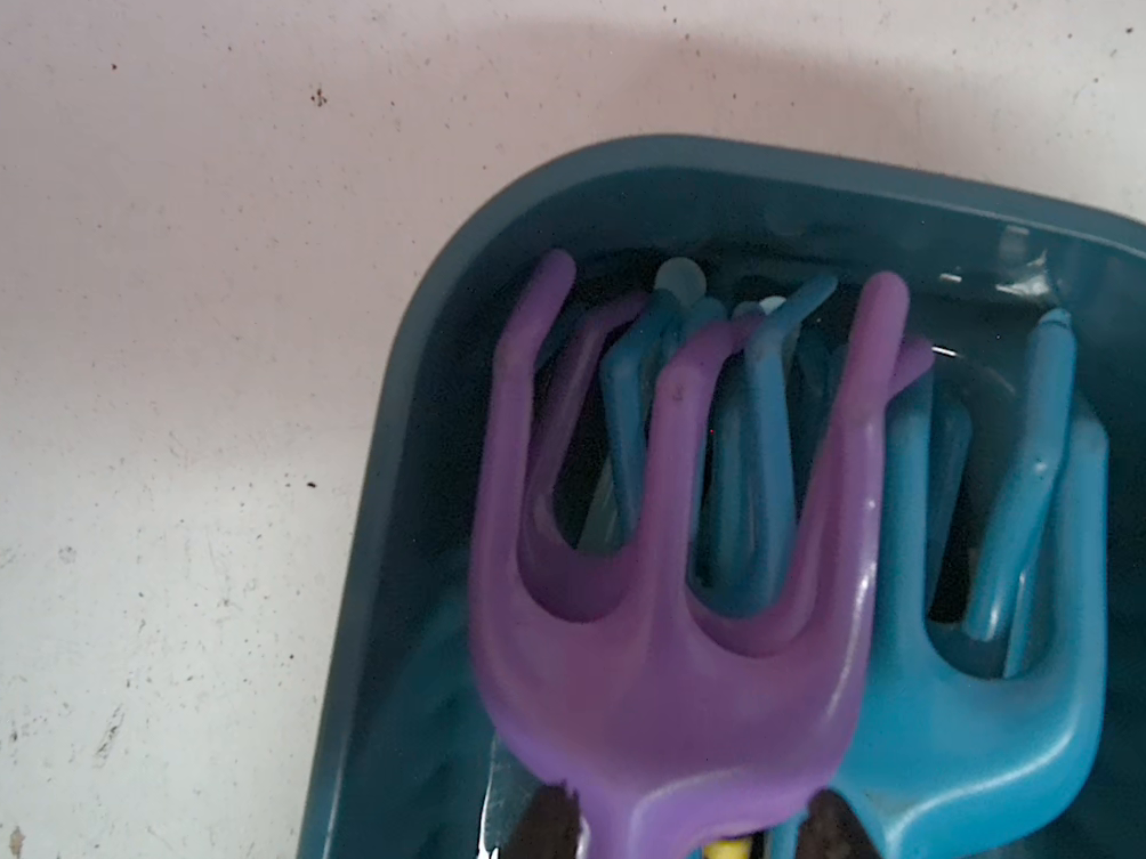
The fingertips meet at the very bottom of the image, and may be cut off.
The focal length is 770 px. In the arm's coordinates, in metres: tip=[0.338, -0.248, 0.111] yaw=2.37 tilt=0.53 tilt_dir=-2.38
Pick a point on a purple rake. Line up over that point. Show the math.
Purple rake: at (672, 675)
Going straight down, the gripper lands at: (675, 733)
Error right in the image ≈ 0.000 m
Error up in the image ≈ 0.008 m
Image right, in the arm's axes = (cos(yaw), sin(yaw)) = (cos(2.37), sin(2.37)) = (-0.717, 0.697)
Image up, in the arm's axes = (-sin(yaw), cos(yaw)) = (-0.697, -0.717)
Move = error right · image right + error up · image up = 0.000 · (-0.717, 0.697) + 0.008 · (-0.697, -0.717) = (-0.006, -0.006) m
Target = tip + move = (0.338, -0.248) + (-0.006, -0.006) = (0.332, -0.254) m
Distance to move = √((-0.006)² + (-0.006)²) = 0.008 m
Already lined up (within 0.02 m)? 0.008 < 0.02, so yes
